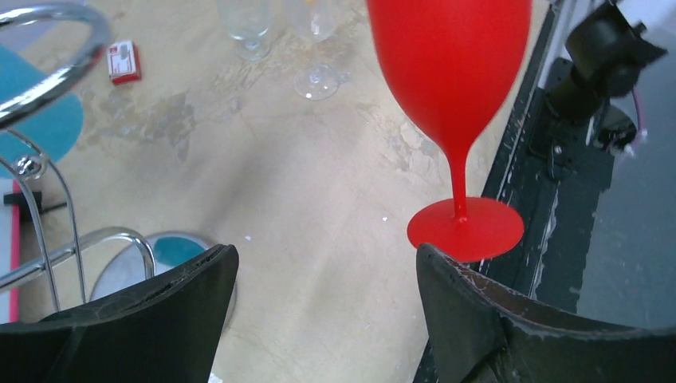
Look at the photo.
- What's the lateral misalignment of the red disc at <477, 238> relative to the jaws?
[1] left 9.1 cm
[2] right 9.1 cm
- 2
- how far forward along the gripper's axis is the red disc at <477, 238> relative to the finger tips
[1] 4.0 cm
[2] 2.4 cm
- 1
